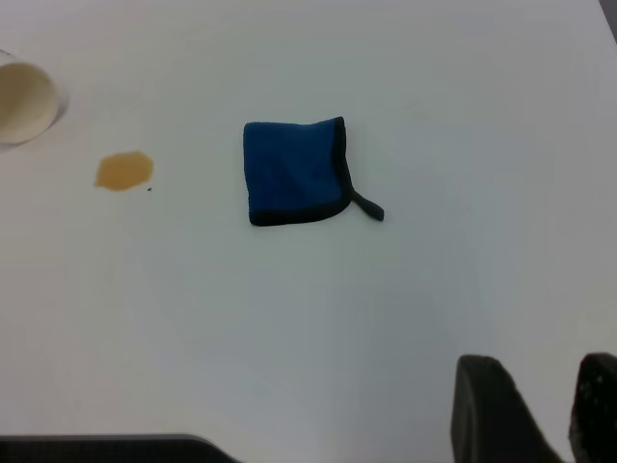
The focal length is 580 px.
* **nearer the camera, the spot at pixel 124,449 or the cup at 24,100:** The spot at pixel 124,449.
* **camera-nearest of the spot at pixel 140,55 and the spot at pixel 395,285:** The spot at pixel 395,285.
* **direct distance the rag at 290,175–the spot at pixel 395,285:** 15.4 cm.
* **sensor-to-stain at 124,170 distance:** 61.0 cm.
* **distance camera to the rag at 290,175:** 58.2 cm.
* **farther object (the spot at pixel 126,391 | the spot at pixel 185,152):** The spot at pixel 185,152.
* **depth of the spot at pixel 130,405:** 47.9 cm.
